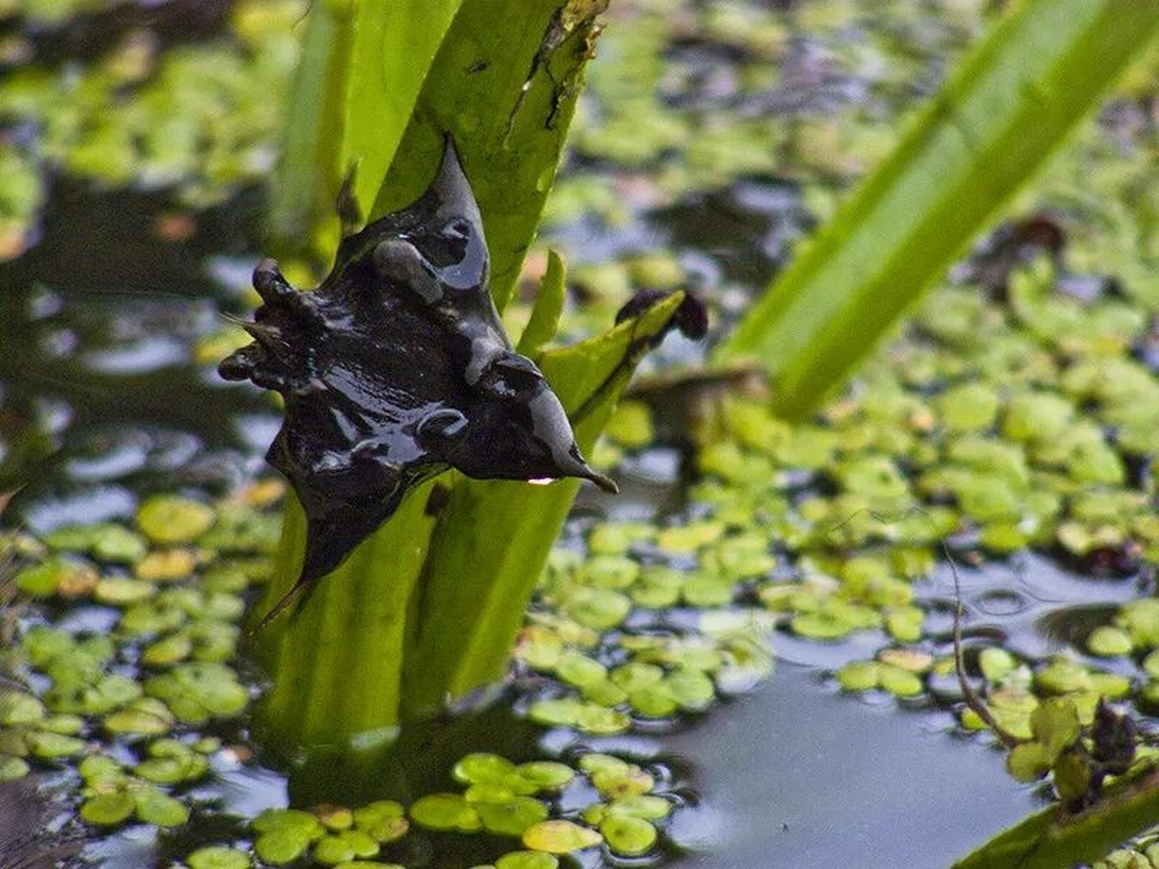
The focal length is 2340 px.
Tell me the width of the black water chestnut located at [397, 375] in the real world. [cm] Use a full sentence.
The black water chestnut located at [397, 375] is approximately 3.8 cm in width.

In this picture, how far from the camera is the black water chestnut located at [397, 375]? [cm] Use a full sentence.
The distance between the lens and the black water chestnut located at [397, 375] is 17.9 cm.

